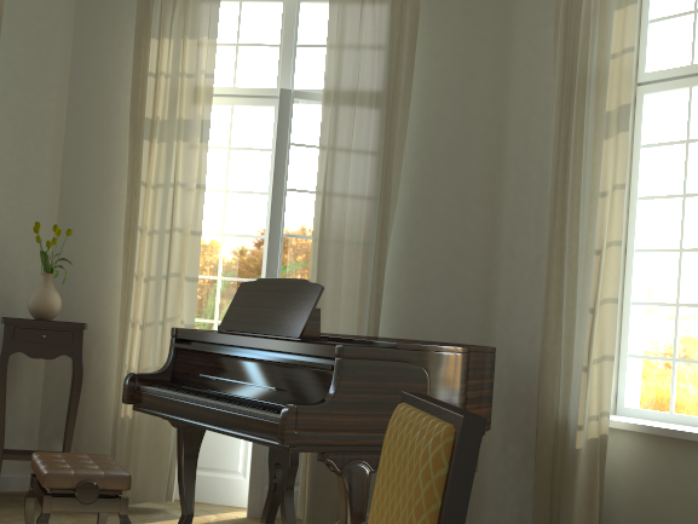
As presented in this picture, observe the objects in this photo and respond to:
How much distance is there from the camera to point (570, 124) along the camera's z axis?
5.91 m

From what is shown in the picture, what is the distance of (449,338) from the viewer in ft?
21.4

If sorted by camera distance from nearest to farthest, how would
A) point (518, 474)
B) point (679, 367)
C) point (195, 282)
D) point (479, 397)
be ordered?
point (479, 397) < point (679, 367) < point (518, 474) < point (195, 282)

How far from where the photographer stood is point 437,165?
6.61 metres

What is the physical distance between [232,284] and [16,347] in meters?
1.48

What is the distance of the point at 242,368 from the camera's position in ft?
16.3

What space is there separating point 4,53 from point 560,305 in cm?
378

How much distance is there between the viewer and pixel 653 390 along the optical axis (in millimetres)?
5907

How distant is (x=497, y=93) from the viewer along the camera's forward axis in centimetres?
659

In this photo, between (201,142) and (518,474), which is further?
(201,142)

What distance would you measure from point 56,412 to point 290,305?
266 cm

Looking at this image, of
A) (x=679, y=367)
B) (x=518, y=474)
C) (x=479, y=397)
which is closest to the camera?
(x=479, y=397)

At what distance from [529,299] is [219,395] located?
6.77 ft

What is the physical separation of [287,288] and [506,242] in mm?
1889

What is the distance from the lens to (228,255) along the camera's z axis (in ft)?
23.2

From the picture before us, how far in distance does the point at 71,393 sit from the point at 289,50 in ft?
8.69

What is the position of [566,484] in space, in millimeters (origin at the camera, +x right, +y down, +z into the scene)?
(1123, 1156, 5686)

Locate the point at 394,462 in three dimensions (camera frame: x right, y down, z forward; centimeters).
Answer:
(10, 46, 246)

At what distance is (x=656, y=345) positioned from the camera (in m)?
5.92

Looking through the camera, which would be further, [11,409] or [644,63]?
[11,409]

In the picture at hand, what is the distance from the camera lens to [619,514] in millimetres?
5610

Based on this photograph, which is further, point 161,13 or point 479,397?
point 161,13

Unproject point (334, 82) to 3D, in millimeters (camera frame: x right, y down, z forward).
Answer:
(-91, -1080, 6500)
